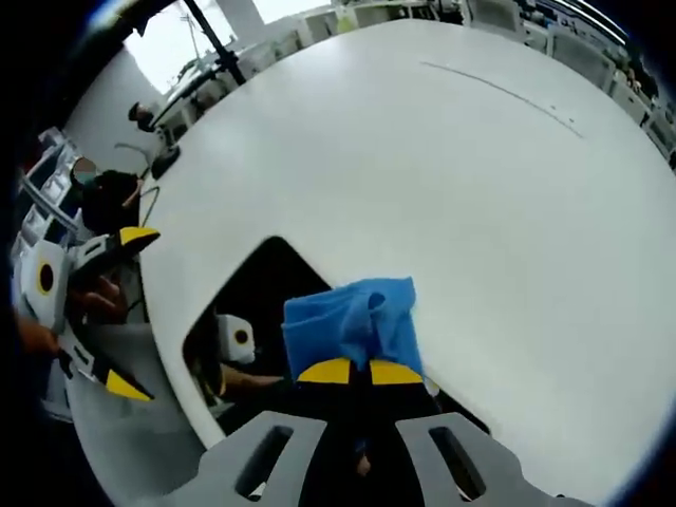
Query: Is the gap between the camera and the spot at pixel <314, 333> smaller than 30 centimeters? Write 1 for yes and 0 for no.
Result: 1
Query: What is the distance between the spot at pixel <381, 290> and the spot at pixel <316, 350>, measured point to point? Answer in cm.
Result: 5.2 centimeters
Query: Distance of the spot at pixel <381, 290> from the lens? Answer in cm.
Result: 12.4 centimeters
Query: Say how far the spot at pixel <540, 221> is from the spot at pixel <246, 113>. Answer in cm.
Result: 46.8 centimeters
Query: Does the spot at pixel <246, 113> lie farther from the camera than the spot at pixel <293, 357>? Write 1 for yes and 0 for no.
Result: 1
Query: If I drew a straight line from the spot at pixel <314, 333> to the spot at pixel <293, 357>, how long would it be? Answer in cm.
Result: 2.3 centimeters
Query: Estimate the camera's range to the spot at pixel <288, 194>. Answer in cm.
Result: 20.4 centimeters
